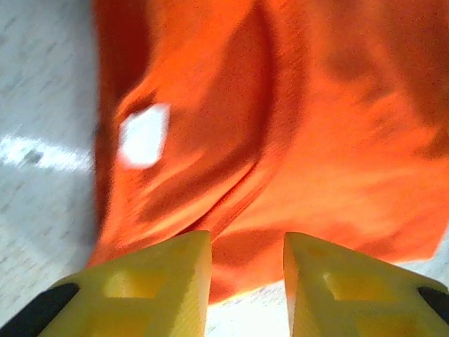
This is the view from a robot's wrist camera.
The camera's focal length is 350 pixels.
Q: If the small white tag at x=143, y=134 is the target, which direction of camera turn would correct the aim, left or right?
A: left
Q: Is a small rightward camera yaw a good way to centre the shirt at x=313, y=88?
A: yes
Q: Poking the shirt at x=313, y=88 so it moves toward the image's vertical centre line: left or right side?
A: right
